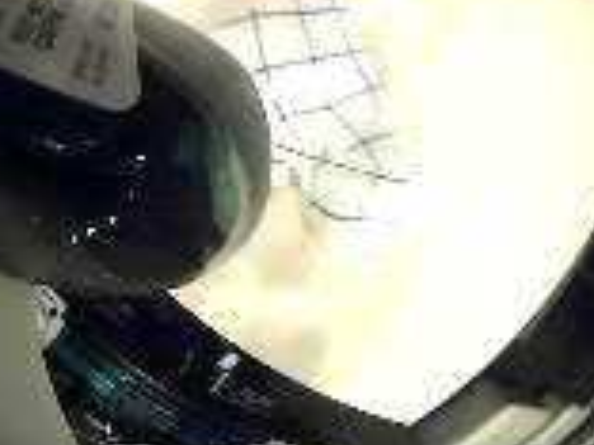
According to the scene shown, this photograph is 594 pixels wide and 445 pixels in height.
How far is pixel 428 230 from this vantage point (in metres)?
0.38

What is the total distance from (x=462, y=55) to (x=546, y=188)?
0.26 metres

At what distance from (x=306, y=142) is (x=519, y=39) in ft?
1.22

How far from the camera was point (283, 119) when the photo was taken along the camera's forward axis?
0.27 meters

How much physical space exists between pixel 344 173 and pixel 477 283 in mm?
298

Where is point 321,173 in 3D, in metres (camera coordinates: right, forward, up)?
(0.024, 0.286, 0.047)

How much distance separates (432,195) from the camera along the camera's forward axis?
367 millimetres

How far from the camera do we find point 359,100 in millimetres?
286

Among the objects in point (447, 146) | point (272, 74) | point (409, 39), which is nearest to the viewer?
point (272, 74)

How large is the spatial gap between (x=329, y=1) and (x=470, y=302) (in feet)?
1.59

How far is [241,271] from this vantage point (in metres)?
0.40

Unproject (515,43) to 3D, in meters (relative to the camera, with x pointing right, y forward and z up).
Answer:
(0.333, 0.295, 0.232)

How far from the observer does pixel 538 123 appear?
1.100ft

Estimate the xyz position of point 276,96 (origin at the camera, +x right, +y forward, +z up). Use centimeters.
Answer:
(-2.3, 26.7, 12.0)

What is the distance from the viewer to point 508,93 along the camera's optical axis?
0.32 metres

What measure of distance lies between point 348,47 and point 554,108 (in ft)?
1.18

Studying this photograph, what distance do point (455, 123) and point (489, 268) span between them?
9.15 inches

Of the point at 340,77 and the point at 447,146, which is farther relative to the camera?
the point at 447,146

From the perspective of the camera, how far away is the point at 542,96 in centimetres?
32.1

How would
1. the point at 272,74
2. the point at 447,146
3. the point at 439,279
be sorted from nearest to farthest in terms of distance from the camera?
the point at 272,74 < the point at 447,146 < the point at 439,279

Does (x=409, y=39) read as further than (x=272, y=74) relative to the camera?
Yes

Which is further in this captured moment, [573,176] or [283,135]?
[573,176]

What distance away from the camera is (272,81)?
0.865 ft
